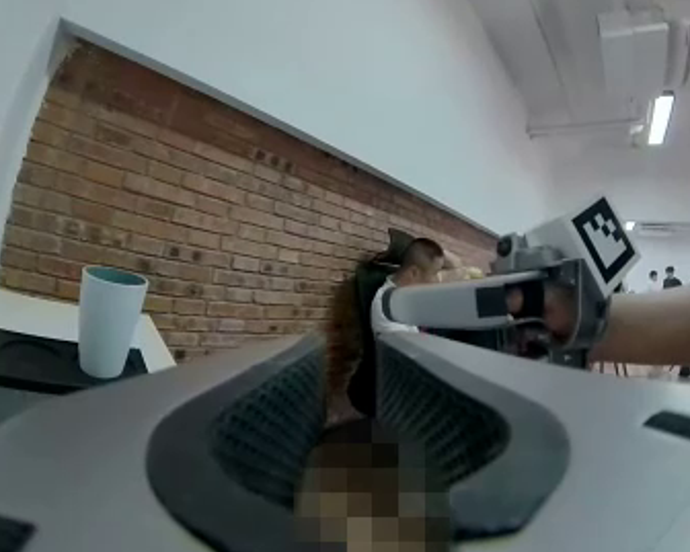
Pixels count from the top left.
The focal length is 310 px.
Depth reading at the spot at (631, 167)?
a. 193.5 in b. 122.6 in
b. 122.6 in
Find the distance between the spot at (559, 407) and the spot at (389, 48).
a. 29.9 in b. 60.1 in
b. 60.1 in
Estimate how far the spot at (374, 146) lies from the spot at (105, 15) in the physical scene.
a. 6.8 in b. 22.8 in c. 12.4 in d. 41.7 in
d. 41.7 in
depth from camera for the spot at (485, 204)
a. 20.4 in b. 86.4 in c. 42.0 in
b. 86.4 in
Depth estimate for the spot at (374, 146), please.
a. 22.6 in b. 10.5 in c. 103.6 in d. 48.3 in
d. 48.3 in
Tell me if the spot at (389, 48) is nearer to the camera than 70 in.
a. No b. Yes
b. Yes
